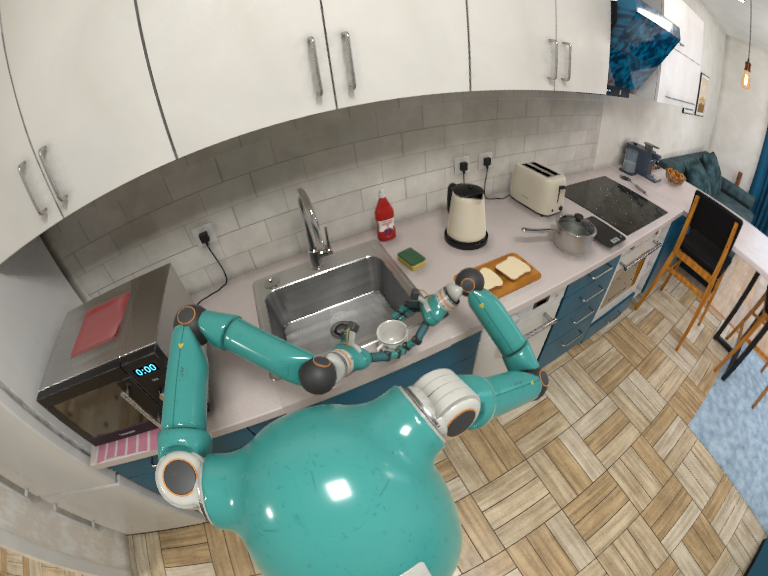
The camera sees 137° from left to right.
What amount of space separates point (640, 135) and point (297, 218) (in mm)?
2657

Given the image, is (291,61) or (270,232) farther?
(270,232)

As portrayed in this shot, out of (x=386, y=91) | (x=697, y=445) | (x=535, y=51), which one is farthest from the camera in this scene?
(x=697, y=445)

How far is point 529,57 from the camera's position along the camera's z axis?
0.772 meters

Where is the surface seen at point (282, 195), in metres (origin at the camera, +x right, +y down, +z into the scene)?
(-0.379, -0.345, 1.127)

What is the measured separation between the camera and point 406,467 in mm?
410

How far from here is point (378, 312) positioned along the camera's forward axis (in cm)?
125.1

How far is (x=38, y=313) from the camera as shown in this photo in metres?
0.627

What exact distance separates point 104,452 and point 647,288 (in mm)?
3209

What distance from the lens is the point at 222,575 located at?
0.961 metres

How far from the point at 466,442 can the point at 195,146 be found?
1628 mm

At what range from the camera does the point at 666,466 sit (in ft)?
3.511

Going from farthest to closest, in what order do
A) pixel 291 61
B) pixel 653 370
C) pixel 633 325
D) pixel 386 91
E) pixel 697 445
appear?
1. pixel 633 325
2. pixel 653 370
3. pixel 697 445
4. pixel 386 91
5. pixel 291 61

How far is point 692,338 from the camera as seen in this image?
63.30 inches

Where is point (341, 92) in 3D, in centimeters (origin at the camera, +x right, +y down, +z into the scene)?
(-10.2, -46.8, 66.9)

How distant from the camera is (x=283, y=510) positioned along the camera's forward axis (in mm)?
330

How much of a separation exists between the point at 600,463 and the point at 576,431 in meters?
0.232

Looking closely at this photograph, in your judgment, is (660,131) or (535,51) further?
(660,131)

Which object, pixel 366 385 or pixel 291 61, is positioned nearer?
pixel 291 61

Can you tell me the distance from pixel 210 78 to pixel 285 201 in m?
0.637

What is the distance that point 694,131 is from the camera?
221.8 centimetres

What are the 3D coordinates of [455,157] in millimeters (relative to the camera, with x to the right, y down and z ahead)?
(319, -583, 1332)

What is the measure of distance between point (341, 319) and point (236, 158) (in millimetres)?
719
